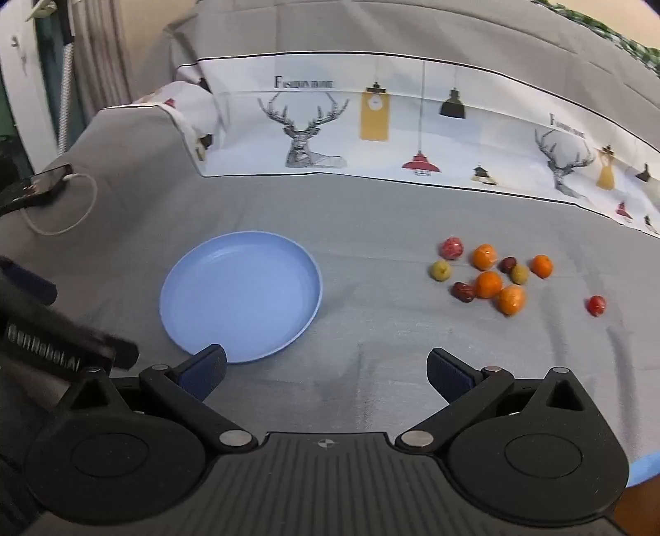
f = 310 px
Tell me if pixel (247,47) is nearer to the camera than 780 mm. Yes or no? yes
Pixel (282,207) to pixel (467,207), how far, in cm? 32.5 cm or so.
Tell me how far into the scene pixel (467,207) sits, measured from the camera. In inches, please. About 19.8 in from the camera.
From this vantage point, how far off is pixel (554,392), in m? Close to 0.069 m.
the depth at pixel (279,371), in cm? Its depth is about 31.0 cm.
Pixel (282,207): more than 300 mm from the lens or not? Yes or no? yes
